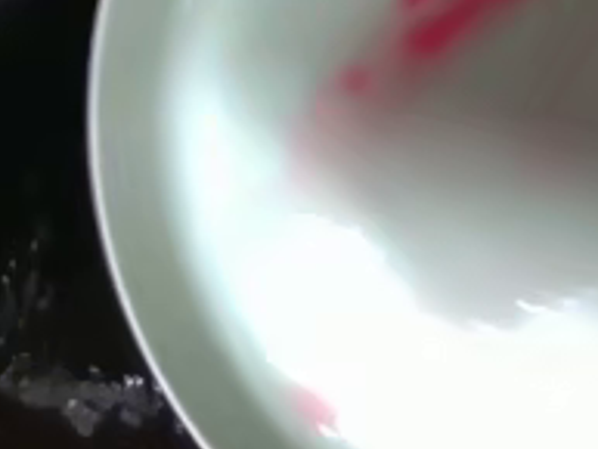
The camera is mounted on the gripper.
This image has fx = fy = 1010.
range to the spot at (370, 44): 19 centimeters.
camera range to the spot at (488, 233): 19 centimeters.
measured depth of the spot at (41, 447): 21 centimeters.
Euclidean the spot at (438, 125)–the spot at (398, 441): 6 centimeters.
